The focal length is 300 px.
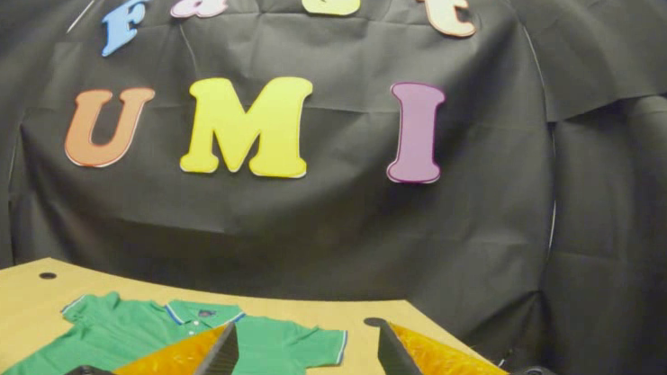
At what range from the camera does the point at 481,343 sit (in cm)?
65.1

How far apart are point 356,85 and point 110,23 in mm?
1059

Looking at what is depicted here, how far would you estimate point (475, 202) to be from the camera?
0.73 meters

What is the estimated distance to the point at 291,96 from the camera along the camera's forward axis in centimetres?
73.3

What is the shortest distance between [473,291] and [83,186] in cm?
120.6

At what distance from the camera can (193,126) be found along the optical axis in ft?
2.32

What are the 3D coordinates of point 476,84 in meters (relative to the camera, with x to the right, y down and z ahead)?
(0.438, -0.356, 0.753)

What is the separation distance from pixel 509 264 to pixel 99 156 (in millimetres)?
1257

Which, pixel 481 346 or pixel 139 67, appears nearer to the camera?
pixel 481 346

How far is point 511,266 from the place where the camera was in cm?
68.0

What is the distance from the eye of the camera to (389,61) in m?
0.77

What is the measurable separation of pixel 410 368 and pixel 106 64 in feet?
3.91

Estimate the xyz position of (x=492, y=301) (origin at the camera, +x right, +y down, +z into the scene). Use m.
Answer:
(0.457, 0.355, 0.667)

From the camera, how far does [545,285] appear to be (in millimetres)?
633

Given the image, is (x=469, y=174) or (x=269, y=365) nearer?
(x=269, y=365)

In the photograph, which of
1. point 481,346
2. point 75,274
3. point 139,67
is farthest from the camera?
point 139,67

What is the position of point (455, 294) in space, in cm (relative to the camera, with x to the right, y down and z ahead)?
(34.1, 32.8, 69.9)

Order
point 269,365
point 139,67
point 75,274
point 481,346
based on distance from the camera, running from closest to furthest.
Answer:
point 269,365 < point 75,274 < point 481,346 < point 139,67

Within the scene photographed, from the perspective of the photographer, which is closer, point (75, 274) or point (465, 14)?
point (75, 274)

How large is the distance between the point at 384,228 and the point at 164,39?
3.253 ft

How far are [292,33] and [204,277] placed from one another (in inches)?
33.25

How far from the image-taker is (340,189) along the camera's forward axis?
0.71m

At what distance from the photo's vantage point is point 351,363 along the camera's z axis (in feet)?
1.31
